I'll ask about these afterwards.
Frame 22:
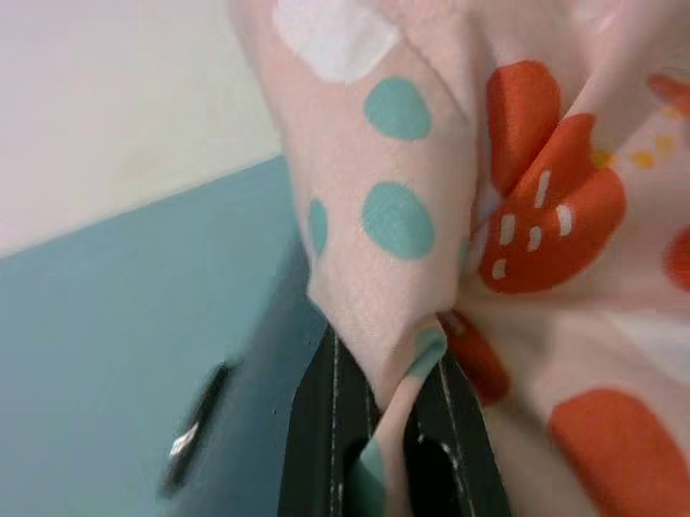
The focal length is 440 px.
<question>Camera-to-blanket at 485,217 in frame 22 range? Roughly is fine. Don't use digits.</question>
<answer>ninety-three millimetres</answer>
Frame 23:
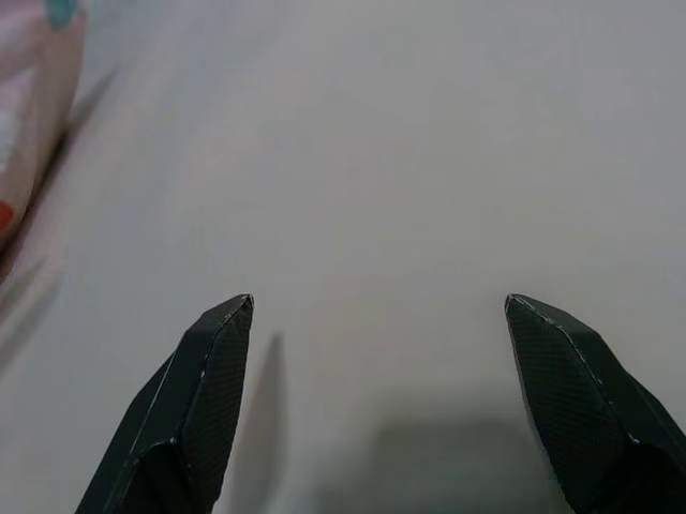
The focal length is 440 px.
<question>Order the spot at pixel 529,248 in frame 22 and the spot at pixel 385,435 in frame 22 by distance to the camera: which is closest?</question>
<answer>the spot at pixel 385,435 in frame 22</answer>
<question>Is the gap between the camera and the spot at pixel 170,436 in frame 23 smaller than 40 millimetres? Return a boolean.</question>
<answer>false</answer>
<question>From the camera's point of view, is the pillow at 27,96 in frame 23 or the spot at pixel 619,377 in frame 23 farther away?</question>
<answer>the pillow at 27,96 in frame 23</answer>
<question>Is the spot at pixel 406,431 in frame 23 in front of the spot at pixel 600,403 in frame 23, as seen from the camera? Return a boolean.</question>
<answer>false</answer>
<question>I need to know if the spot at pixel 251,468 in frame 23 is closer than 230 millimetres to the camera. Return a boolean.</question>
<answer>true</answer>
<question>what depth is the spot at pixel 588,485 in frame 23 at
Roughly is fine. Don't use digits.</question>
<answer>seventy-two millimetres</answer>
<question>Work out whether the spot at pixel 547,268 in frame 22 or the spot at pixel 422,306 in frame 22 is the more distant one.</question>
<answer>the spot at pixel 547,268 in frame 22</answer>
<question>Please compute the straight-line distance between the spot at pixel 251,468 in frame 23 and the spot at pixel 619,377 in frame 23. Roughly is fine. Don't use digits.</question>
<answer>eighty-eight millimetres</answer>
